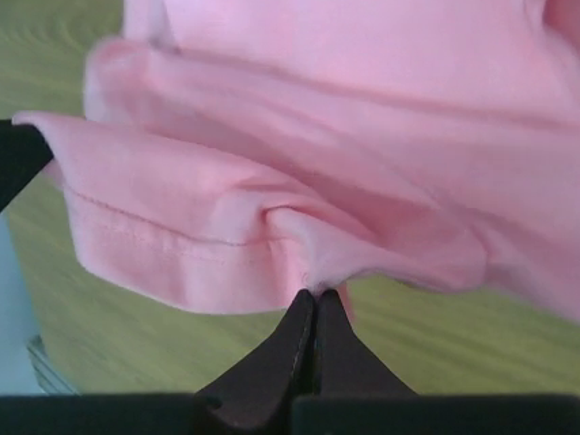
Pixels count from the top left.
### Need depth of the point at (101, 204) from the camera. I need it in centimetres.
19.5 centimetres

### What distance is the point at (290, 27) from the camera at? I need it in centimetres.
20.6 centimetres

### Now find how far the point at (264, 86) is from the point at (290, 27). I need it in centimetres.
2.5 centimetres

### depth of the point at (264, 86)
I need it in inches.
8.5 inches

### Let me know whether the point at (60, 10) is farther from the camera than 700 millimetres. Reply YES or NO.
NO

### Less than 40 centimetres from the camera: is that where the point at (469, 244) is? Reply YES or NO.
YES

